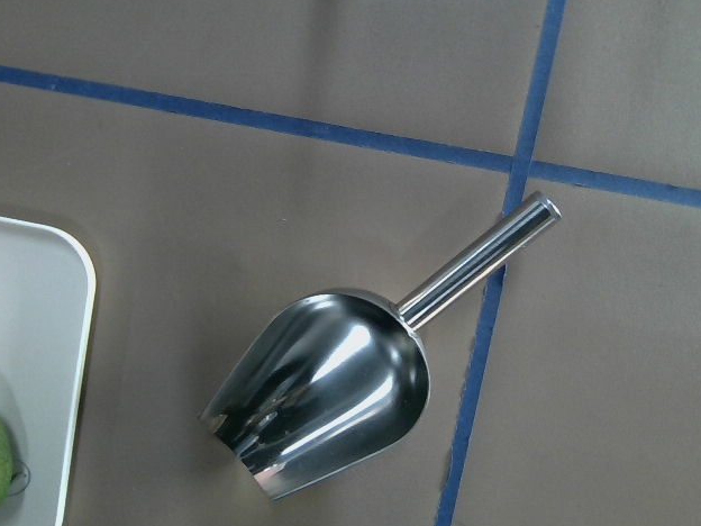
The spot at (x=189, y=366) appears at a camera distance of 33.0 centimetres.
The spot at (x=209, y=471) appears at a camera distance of 33.6 centimetres.
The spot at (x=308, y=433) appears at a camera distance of 30.3 centimetres.
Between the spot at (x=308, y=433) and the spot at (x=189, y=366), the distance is 8.9 centimetres.
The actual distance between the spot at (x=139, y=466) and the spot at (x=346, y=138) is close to 24.9 centimetres.
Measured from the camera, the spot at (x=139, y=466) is 33.8 centimetres away.
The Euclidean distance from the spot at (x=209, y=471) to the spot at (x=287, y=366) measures 10.2 centimetres.
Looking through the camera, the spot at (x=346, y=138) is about 31.1 centimetres away.
